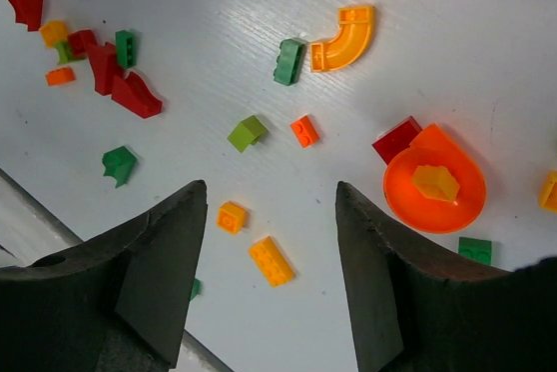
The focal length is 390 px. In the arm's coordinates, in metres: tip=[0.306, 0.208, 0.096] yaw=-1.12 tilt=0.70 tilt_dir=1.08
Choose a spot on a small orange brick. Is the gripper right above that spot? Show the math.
Small orange brick: at (302, 128)
Going straight down, the gripper lands at: (342, 131)
Offset right in the image ~ -0.021 m
Offset up in the image ~ 0.001 m
Image right, in the arm's axes = (cos(yaw), sin(yaw)) = (cos(-1.12), sin(-1.12)) = (0.436, -0.900)
Image up, in the arm's axes = (-sin(yaw), cos(yaw)) = (0.900, 0.436)
Move = offset right * image right + offset up * image up = -0.021 * (0.436, -0.900) + 0.001 * (0.900, 0.436) = (-0.008, 0.019) m
Target = tip + move = (0.306, 0.208) + (-0.008, 0.019) = (0.298, 0.227) m
Length of the move = sqrt((-0.008)**2 + 0.019**2) = 0.021 m
Lined up (within 0.02 m)? 0.021 >= 0.02, so no
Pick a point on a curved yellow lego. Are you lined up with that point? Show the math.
Curved yellow lego: at (333, 54)
Going straight down, the gripper lands at: (342, 131)
Offset right in the image ~ -0.004 m
Offset up in the image ~ 0.043 m
Image right, in the arm's axes = (cos(yaw), sin(yaw)) = (cos(-1.12), sin(-1.12)) = (0.436, -0.900)
Image up, in the arm's axes = (-sin(yaw), cos(yaw)) = (0.900, 0.436)
Move = offset right * image right + offset up * image up = -0.004 * (0.436, -0.900) + 0.043 * (0.900, 0.436) = (0.037, 0.022) m
Target = tip + move = (0.306, 0.208) + (0.037, 0.022) = (0.343, 0.230) m
Length of the move = sqrt(0.037**2 + 0.022**2) = 0.043 m
Lined up (within 0.02 m)? 0.043 >= 0.02, so no
